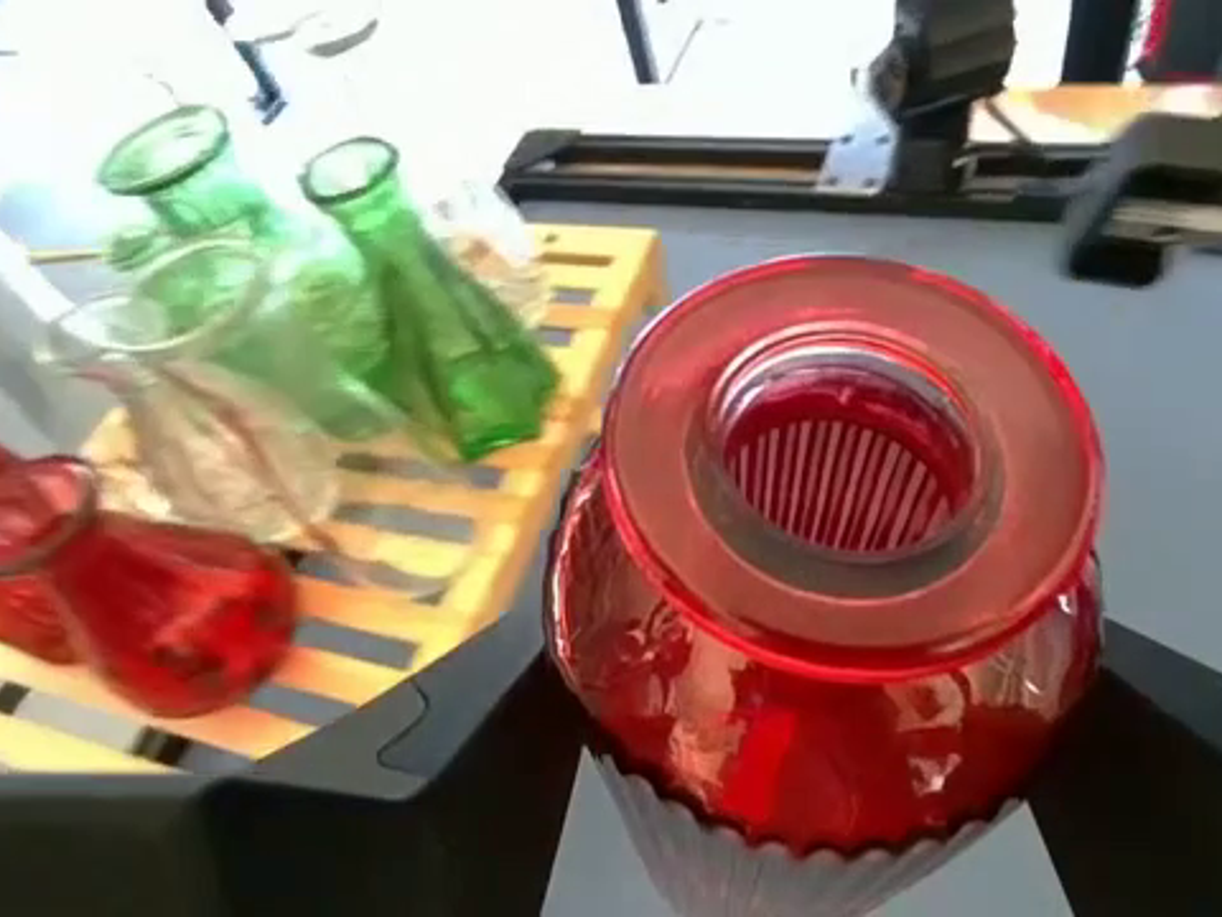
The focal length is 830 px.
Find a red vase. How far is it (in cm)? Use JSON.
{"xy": [823, 610], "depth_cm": 6.6}
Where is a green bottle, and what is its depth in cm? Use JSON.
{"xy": [474, 370], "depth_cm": 32.9}
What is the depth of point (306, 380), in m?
0.334
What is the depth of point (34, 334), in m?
0.320
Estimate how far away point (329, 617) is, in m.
0.320
